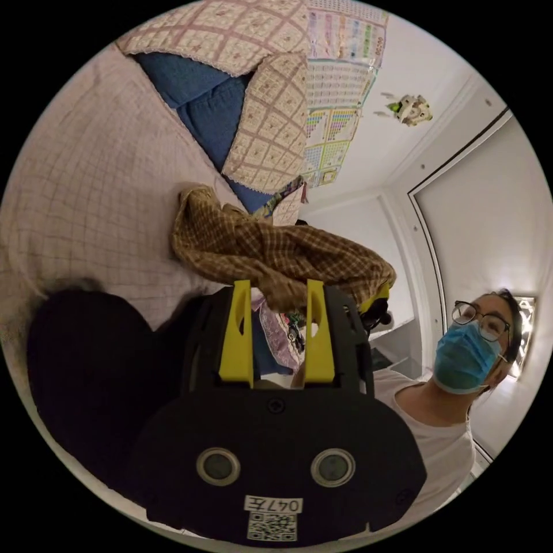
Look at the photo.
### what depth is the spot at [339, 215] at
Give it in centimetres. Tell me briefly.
The spot at [339, 215] has a depth from the camera of 338.0 centimetres.

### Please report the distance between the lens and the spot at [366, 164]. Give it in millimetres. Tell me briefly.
The spot at [366, 164] has a depth from the camera of 2201 millimetres.

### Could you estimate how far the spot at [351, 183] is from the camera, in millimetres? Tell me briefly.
The distance between the lens and the spot at [351, 183] is 2826 millimetres.

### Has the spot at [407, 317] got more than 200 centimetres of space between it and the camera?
yes

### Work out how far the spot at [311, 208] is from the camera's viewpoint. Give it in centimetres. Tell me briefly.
Relative to the camera, the spot at [311, 208] sits at a depth of 341.1 centimetres.

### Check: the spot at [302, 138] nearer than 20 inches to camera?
no

